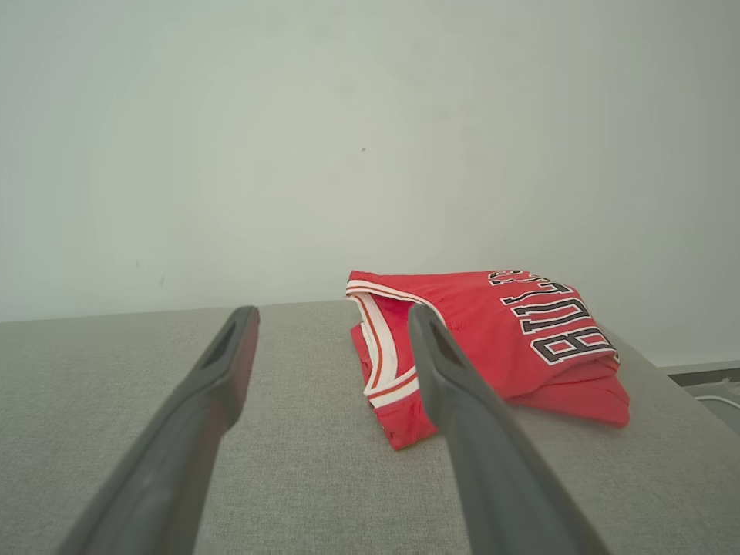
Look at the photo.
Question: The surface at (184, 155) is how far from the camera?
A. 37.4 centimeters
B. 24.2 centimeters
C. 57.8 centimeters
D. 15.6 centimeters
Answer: C. 57.8 centimeters

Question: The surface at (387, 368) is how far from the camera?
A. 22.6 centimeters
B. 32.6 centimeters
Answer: B. 32.6 centimeters

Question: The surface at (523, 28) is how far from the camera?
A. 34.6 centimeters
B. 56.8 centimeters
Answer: B. 56.8 centimeters

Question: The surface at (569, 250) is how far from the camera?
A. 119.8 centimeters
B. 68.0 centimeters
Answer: B. 68.0 centimeters

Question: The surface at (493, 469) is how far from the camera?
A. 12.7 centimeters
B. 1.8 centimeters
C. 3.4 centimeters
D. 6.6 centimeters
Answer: D. 6.6 centimeters

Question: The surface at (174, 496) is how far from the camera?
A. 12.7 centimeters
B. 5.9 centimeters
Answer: B. 5.9 centimeters

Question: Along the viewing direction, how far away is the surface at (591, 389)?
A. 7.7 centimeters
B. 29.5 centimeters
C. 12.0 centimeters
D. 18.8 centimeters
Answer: B. 29.5 centimeters

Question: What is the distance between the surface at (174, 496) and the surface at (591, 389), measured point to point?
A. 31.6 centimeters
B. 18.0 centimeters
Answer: A. 31.6 centimeters

